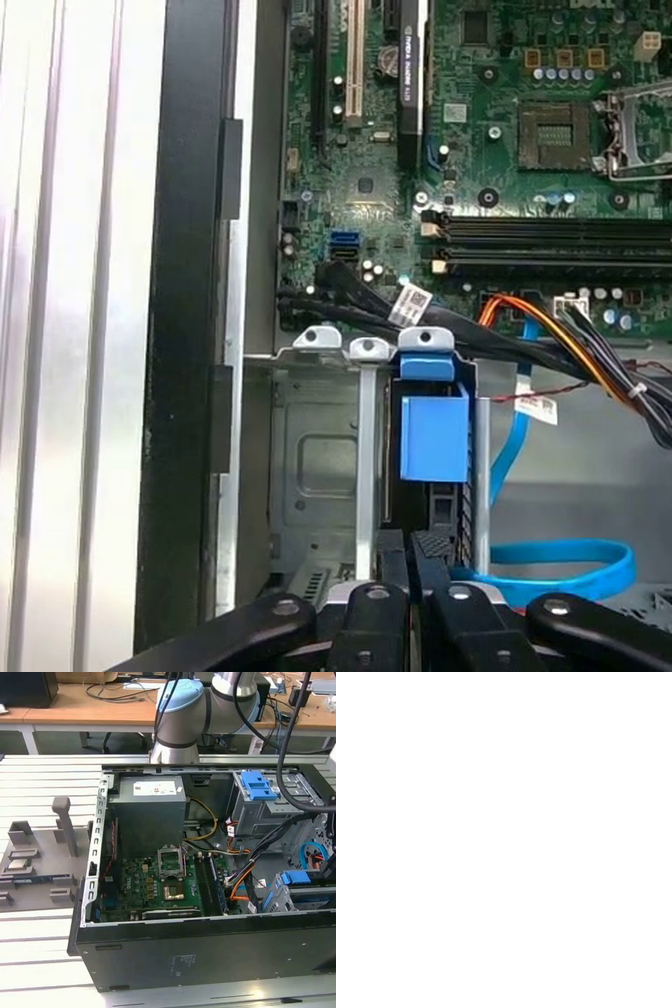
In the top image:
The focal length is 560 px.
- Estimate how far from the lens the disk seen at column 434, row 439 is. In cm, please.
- 17.0 centimetres
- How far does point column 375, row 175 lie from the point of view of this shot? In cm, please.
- 32.4 centimetres
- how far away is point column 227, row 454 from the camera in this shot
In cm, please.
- 16.6 centimetres
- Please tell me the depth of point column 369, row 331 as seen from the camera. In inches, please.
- 10.3 inches
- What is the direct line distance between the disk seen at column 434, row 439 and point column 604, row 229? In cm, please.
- 19.9 centimetres
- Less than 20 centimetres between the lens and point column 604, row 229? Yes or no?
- no
